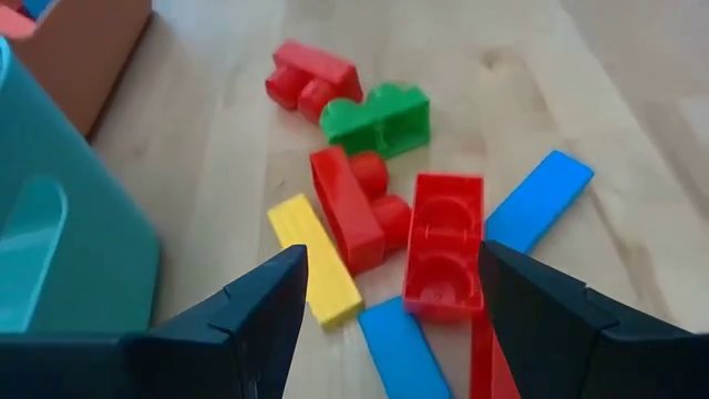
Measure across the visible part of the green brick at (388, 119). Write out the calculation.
Physical size ≈ 6.1 cm
Edge pixels: (328, 139), (427, 107)
Size in the image = sqrt((427 - 328)^2 + (139 - 107)^2) = 104 px
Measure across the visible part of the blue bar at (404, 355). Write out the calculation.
Physical size ≈ 2.3 cm
Edge pixels: (378, 369), (427, 344)
Size in the image = sqrt((427 - 378)^2 + (369 - 344)^2) = 55 px
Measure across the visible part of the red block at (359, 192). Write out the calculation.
Physical size ≈ 6.1 cm
Edge pixels: (343, 149), (384, 256)
Size in the image = sqrt((384 - 343)^2 + (256 - 149)^2) = 115 px
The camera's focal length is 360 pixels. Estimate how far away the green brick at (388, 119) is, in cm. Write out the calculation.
Depth = focal length * physical size / size in the image = 360 * 6.1 / 104 = 21.1 cm
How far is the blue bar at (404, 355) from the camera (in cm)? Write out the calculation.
Depth = focal length * physical size / size in the image = 360 * 2.3 / 55 = 15.1 cm
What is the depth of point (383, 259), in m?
0.19
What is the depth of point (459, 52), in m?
0.27
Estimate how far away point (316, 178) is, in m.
0.20
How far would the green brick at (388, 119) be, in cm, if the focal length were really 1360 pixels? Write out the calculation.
Depth = focal length * physical size / size in the image = 1360 * 6.1 / 104 = 79.8 cm
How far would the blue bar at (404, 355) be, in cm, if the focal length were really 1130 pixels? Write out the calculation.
Depth = focal length * physical size / size in the image = 1130 * 2.3 / 55 = 47.3 cm
